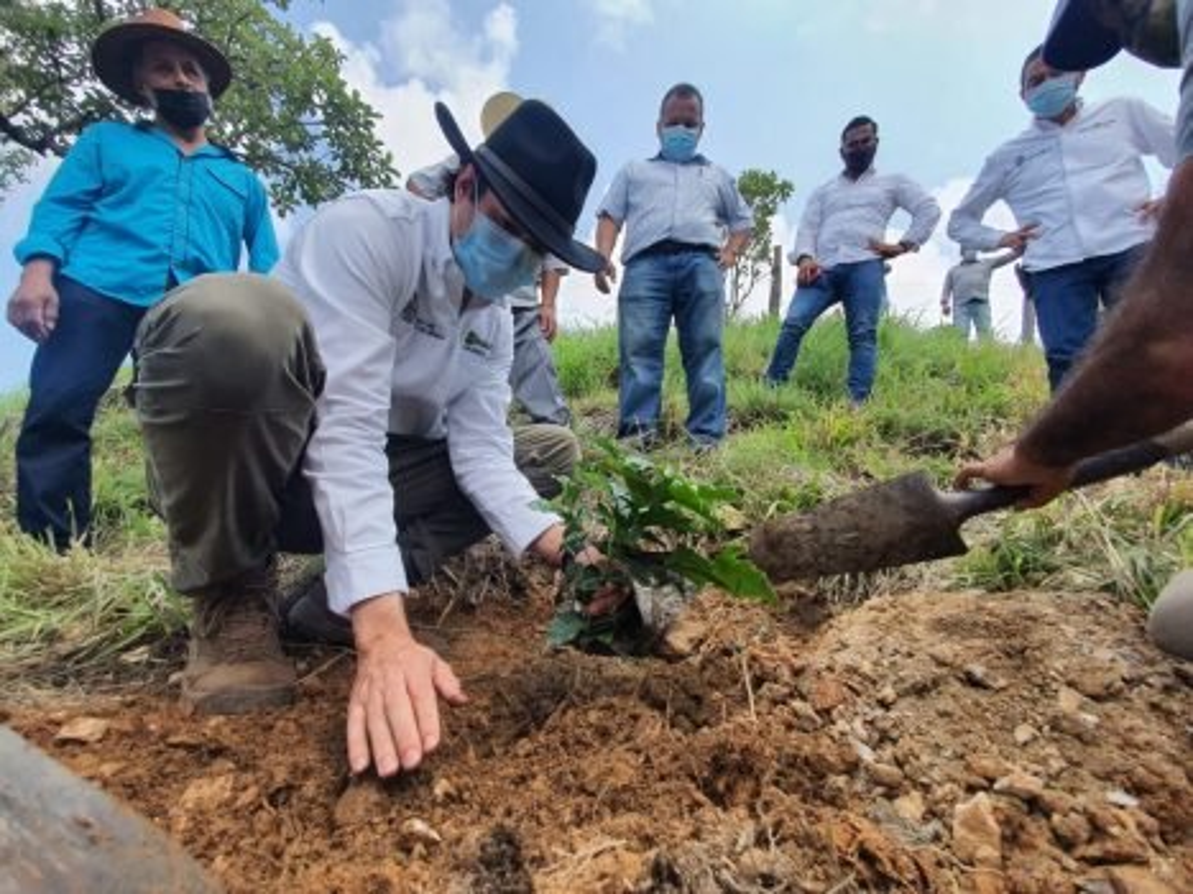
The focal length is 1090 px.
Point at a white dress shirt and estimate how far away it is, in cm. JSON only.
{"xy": [402, 379], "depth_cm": 197.9}
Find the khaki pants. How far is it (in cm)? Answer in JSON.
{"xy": [261, 432], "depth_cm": 162.7}
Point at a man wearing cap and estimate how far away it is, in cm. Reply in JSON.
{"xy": [361, 422], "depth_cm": 171.3}
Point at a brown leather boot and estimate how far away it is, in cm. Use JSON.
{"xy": [238, 650], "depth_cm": 170.3}
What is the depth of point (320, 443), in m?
1.686
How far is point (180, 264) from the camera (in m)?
2.696
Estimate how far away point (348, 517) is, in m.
1.640
